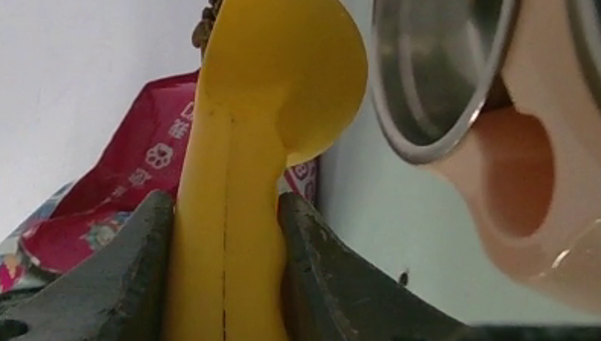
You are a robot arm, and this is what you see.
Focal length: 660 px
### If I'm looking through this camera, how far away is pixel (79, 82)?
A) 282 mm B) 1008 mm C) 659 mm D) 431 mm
B

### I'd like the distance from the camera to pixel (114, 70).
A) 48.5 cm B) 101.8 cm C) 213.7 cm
B

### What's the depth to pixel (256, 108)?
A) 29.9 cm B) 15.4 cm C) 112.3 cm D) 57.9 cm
B

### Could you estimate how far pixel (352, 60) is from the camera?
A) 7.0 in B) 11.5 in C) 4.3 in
A

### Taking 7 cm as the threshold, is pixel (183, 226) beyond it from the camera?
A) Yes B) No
A

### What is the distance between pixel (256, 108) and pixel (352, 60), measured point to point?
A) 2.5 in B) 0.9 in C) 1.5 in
C

